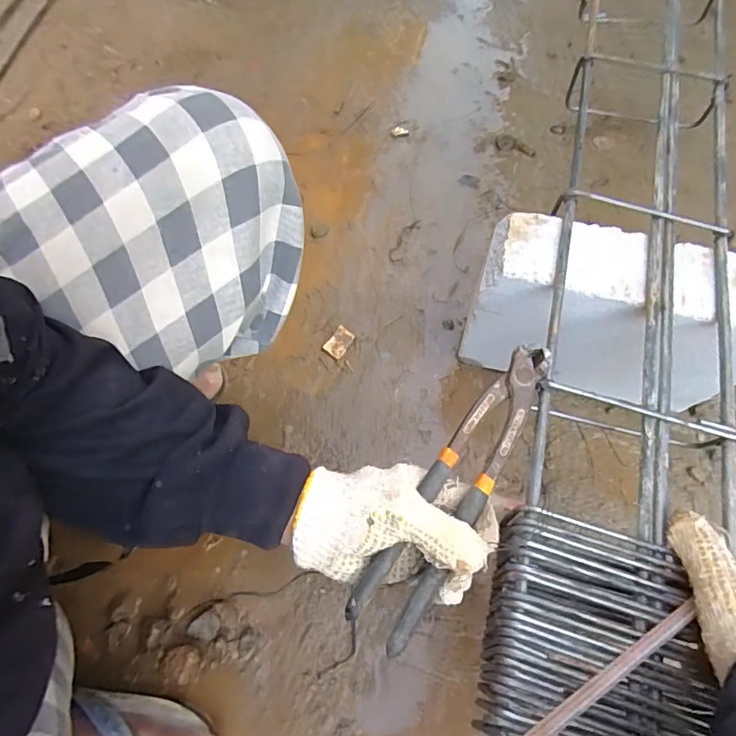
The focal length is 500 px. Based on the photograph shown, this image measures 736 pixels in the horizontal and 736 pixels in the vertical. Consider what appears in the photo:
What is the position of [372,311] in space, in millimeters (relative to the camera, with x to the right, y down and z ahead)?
(6, -73, 643)

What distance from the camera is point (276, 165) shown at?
12.54 inches

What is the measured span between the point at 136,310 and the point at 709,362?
0.442 m

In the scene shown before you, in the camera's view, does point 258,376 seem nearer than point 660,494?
No

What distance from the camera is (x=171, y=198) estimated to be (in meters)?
0.301

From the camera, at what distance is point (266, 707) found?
44.6cm

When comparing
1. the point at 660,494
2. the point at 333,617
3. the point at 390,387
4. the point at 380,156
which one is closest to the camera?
the point at 660,494

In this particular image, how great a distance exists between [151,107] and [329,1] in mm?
891

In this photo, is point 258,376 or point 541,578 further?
point 258,376

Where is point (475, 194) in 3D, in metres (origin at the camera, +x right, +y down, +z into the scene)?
(0.159, -0.258, 0.738)

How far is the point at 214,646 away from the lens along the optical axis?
467 millimetres

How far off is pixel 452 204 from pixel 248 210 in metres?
0.476

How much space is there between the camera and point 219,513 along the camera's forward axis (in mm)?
298

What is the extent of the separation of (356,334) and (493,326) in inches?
7.15

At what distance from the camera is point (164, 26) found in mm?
1020

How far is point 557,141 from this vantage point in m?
0.775

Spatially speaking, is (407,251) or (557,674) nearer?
(557,674)

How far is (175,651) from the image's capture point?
45.7 centimetres

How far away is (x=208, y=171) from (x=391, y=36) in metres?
0.798

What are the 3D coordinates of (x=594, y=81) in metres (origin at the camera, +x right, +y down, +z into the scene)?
(0.360, -0.456, 0.792)

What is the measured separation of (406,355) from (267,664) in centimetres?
35.8

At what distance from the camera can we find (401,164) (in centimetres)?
77.3

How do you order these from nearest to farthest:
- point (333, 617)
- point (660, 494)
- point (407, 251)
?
point (660, 494)
point (333, 617)
point (407, 251)
